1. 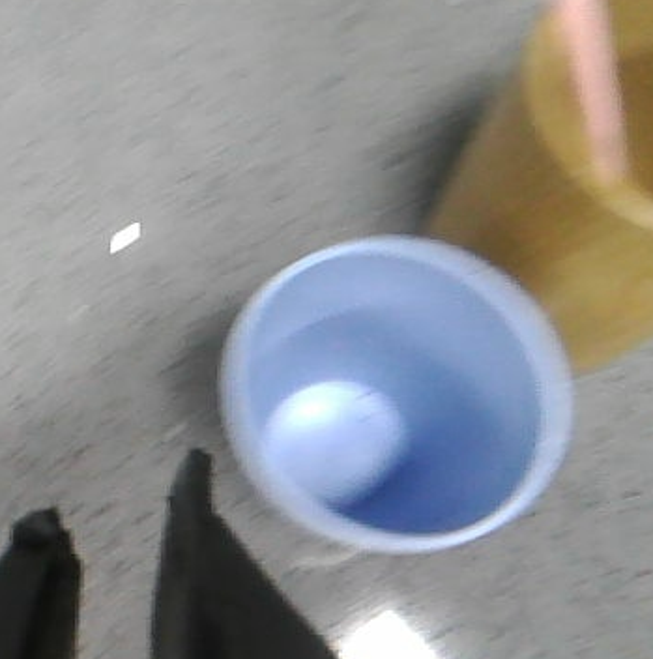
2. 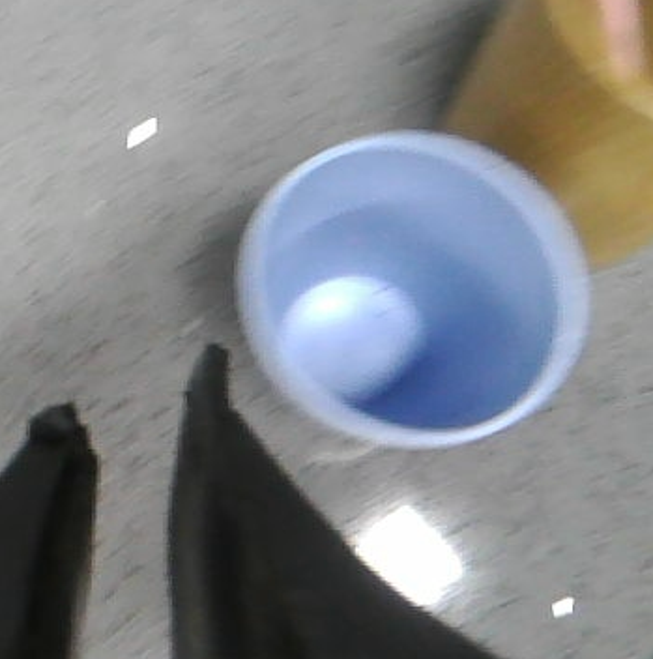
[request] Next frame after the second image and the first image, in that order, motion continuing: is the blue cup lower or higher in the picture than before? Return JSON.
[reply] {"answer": "lower"}
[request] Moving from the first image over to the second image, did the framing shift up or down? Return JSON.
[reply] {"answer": "down"}
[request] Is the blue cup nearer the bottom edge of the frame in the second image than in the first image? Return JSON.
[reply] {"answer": "no"}
